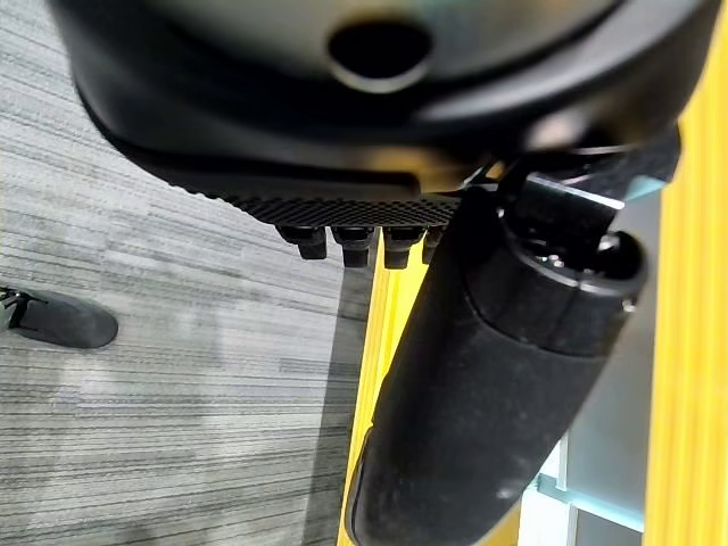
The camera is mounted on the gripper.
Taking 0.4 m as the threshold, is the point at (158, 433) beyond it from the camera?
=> yes
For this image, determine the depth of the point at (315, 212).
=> about 0.089 m
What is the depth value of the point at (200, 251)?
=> about 0.559 m
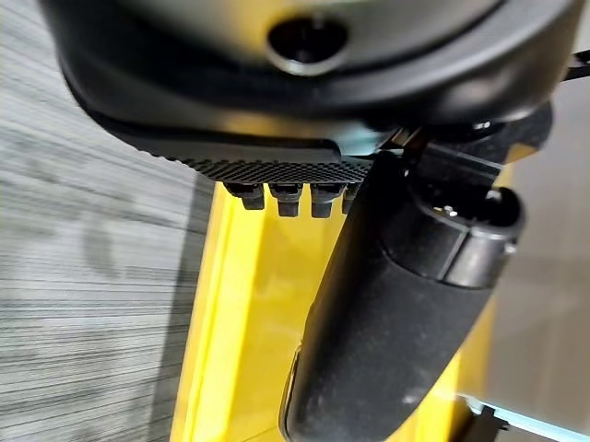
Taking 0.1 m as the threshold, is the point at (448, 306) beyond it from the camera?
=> no
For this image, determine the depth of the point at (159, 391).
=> about 0.618 m
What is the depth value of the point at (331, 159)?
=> about 0.071 m
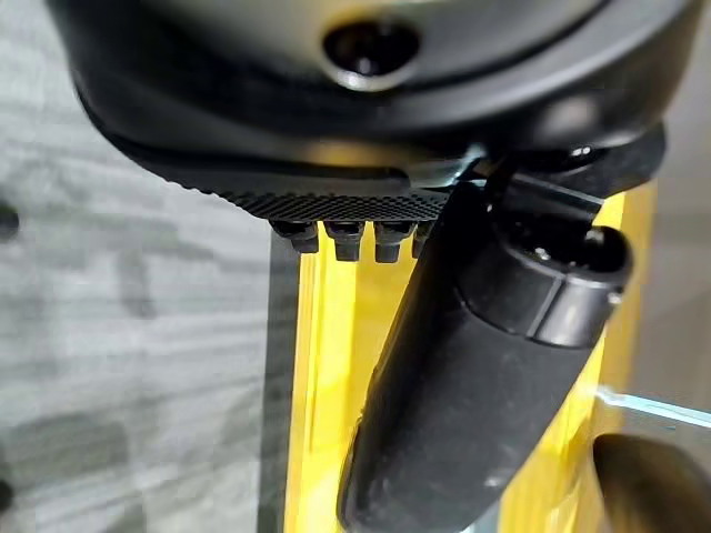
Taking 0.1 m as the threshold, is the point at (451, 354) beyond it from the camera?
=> no
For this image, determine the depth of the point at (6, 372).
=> about 0.434 m
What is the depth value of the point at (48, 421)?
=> about 0.467 m
